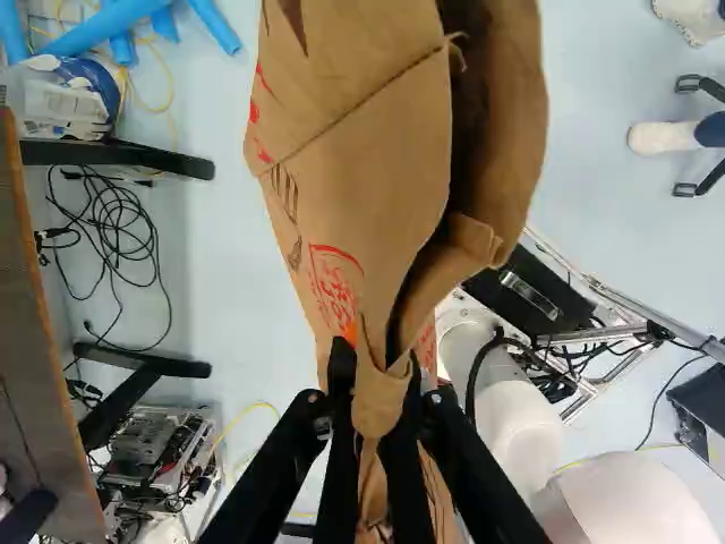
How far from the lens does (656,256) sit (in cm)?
114.1

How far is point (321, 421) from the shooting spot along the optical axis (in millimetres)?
120

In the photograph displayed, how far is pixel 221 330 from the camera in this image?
1.199 m

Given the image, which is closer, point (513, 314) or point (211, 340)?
point (513, 314)

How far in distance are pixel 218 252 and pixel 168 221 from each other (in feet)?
0.675

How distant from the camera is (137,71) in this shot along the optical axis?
2.767 feet

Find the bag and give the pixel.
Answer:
(352, 170)

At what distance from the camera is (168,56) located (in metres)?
0.834

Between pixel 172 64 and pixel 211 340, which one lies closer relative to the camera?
pixel 172 64

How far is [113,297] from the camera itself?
112.1 centimetres

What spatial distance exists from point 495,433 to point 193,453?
122.6 centimetres

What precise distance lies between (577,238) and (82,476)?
1.753 metres

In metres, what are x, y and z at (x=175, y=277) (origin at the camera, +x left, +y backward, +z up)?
(0.816, -1.103, 0.027)

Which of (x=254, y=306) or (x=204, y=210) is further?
(x=254, y=306)

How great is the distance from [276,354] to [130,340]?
65.1 centimetres

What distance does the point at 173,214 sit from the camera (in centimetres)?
101.4

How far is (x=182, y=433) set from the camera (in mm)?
1157

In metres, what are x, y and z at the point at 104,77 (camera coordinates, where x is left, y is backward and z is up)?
(0.835, -0.795, 0.642)
